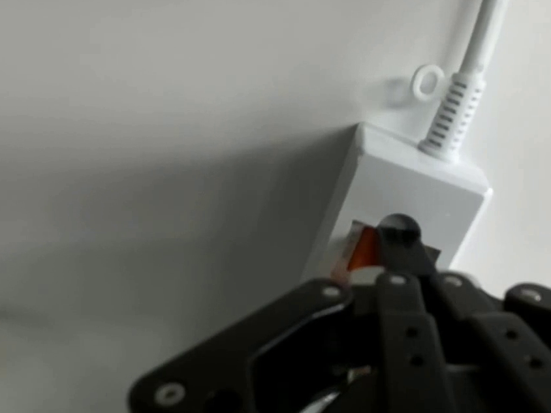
How much distance separates the camera from the power strip located at (413, 189), in mm?

164 millimetres.

Please compare the point at (425, 63) and the point at (104, 95) and say which is nearer to the camera.

The point at (425, 63).

How much farther away does the point at (70, 305) sit than the point at (94, 30), in mm?

58 millimetres.

If I'm looking through this camera, how far away is the point at (454, 138), in mm?

174 millimetres.

From where this photo was taken, how far away is the point at (116, 151), in mm?

216 millimetres.

The point at (399, 113) — depth, in mm?

187 millimetres.

